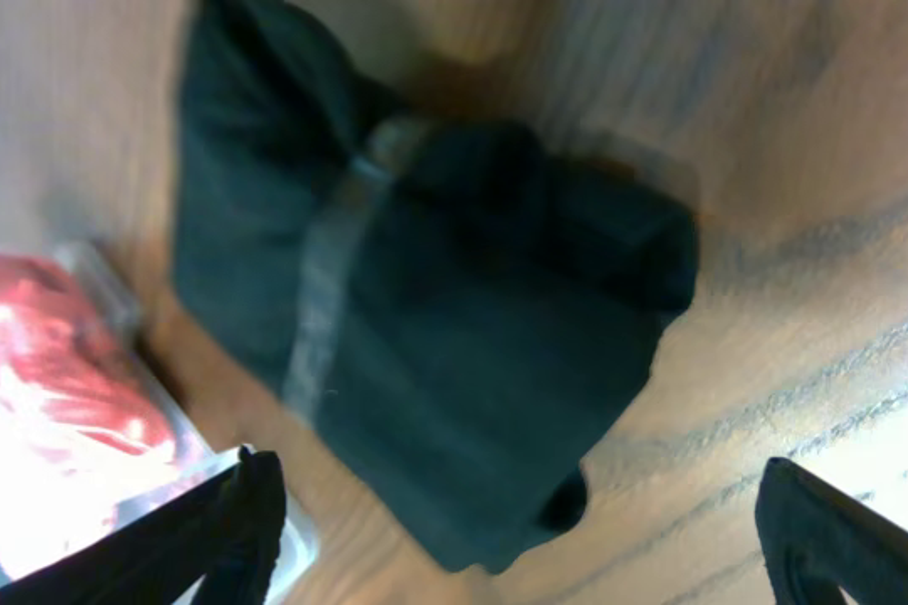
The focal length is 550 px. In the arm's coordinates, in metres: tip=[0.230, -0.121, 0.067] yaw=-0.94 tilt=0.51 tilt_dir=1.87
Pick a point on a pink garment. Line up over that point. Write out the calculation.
Pink garment: at (79, 434)
Going straight down, the gripper lands at: (610, 397)
Error right in the picture ≈ -0.274 m
Error up in the picture ≈ -0.080 m
Picture right, in the arm's axes = (cos(yaw), sin(yaw)) = (cos(-0.94), sin(-0.94)) = (0.590, -0.808)
Picture up, in the arm's axes = (-sin(yaw), cos(yaw)) = (0.808, 0.590)
Move = error right * picture right + error up * picture up = -0.274 * (0.590, -0.808) + (-0.080) * (0.808, 0.590) = (-0.226, 0.174) m
Goal = tip + move = (0.230, -0.121) + (-0.226, 0.174) = (0.004, 0.053) m
Length of the move = sqrt((-0.226)^2 + 0.174^2) = 0.285 m
Lined up before the move (within 0.02 m)? 0.285 >= 0.02, so no
